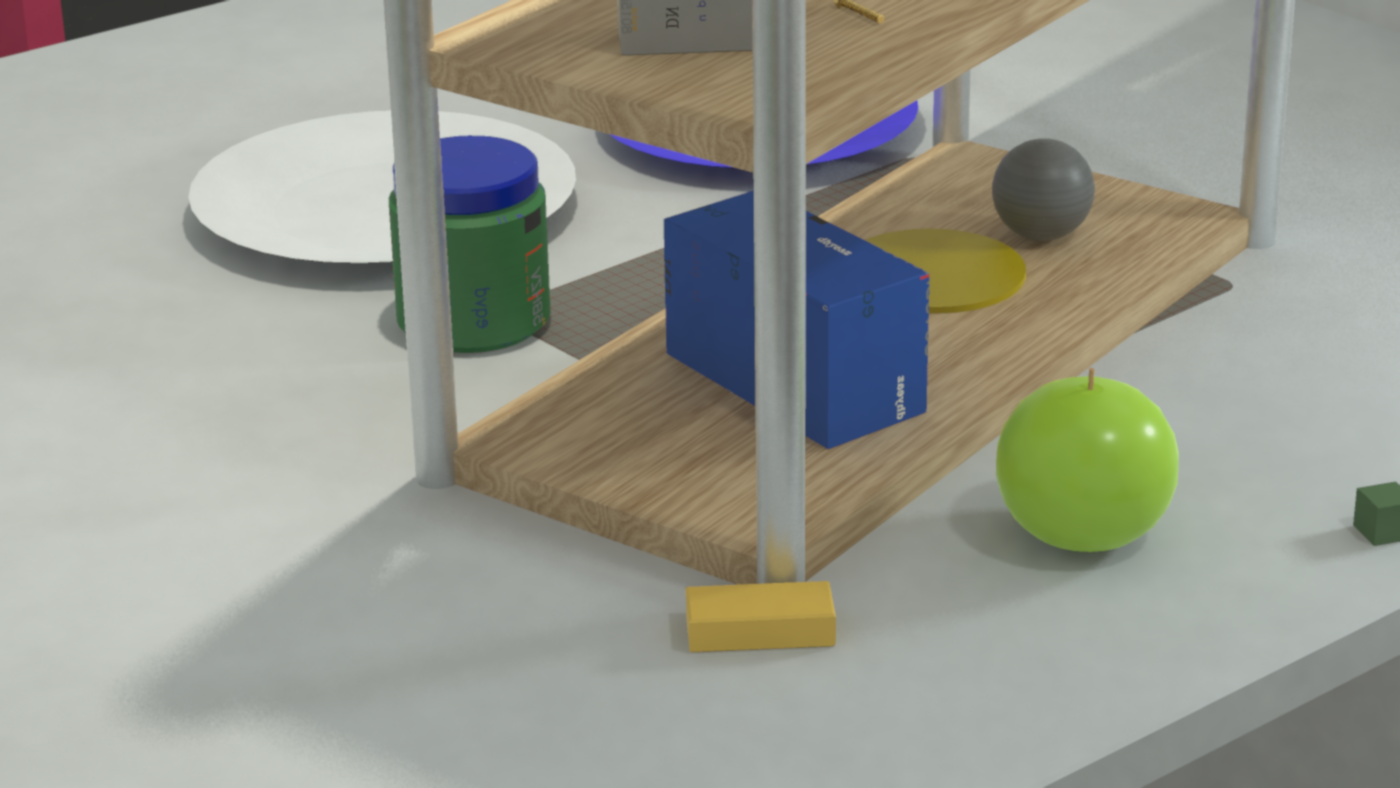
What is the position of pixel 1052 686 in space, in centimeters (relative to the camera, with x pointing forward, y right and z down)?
(127.8, 15.2, 12.6)

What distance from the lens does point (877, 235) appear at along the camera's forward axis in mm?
1649

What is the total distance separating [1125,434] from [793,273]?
18.5 centimetres

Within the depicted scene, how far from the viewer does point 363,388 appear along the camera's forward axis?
1540mm

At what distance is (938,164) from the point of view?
1748 millimetres

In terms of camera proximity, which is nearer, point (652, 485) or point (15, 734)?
point (15, 734)

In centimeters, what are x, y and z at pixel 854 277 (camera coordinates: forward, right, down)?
(142.8, 7.4, -5.6)

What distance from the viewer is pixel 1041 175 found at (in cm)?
161.4

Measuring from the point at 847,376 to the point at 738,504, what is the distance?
0.087 metres

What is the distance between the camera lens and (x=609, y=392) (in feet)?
4.898

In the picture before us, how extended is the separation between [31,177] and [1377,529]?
85.7 cm

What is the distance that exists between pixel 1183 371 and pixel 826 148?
34.5 cm

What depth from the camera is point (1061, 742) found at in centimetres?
124.0

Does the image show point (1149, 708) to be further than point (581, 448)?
No

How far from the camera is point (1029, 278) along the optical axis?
1.605 m

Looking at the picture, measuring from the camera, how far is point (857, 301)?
140.9 cm

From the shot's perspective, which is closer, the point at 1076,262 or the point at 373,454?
the point at 373,454
